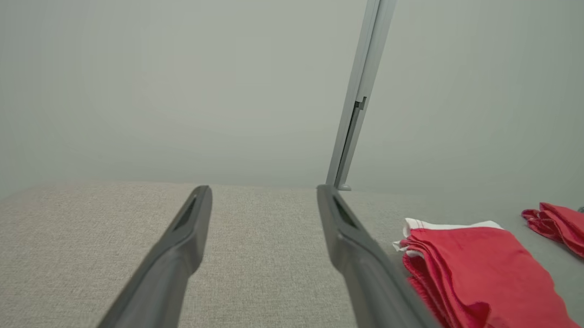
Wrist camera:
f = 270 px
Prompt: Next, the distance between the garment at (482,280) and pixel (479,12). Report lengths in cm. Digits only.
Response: 72.9

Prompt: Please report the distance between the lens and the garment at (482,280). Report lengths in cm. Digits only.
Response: 24.7

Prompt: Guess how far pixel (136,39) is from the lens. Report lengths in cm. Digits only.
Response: 56.4

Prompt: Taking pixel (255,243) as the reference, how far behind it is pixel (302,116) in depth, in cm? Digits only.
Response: 40.5

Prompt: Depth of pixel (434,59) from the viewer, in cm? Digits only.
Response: 72.9

